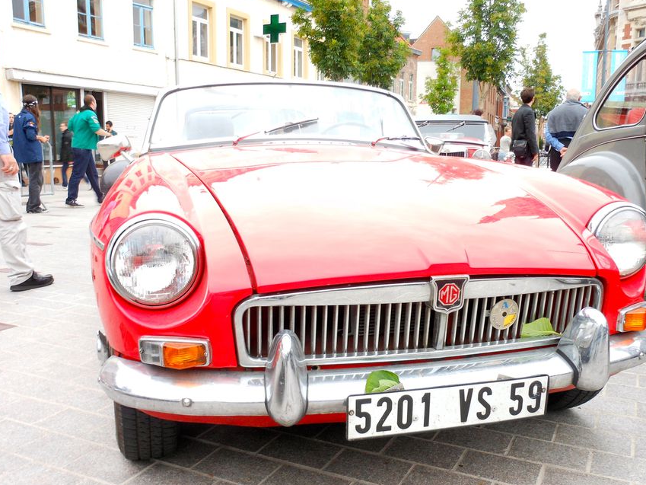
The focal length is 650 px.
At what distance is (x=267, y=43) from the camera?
26631 mm

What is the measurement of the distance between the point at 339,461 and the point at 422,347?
0.60m

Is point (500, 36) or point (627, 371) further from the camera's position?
point (500, 36)

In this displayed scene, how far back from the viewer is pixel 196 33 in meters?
22.9

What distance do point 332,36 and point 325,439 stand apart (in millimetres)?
20378

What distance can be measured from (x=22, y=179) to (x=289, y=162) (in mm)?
12431

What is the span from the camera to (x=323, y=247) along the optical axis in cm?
192

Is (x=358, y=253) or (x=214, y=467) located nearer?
(x=358, y=253)

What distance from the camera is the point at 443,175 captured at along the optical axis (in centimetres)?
266

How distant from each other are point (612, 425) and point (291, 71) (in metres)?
27.3

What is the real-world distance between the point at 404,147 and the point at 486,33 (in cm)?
1817

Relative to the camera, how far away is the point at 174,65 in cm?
2167

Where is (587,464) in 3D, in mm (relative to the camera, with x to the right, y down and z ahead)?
(944, 792, 2294)

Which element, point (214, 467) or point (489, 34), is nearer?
point (214, 467)

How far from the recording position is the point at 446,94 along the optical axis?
115 ft

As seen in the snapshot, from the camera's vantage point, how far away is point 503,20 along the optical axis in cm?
1962

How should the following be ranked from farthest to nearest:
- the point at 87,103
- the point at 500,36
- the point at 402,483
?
the point at 500,36
the point at 87,103
the point at 402,483

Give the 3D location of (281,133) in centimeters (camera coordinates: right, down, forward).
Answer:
(-20, -54, 320)

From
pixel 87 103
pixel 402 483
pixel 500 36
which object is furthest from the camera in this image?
pixel 500 36

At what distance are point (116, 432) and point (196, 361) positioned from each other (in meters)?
0.77

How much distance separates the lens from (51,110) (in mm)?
17035

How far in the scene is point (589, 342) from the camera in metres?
2.01

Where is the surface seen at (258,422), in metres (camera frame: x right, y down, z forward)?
(-0.19, 0.52, 1.88)
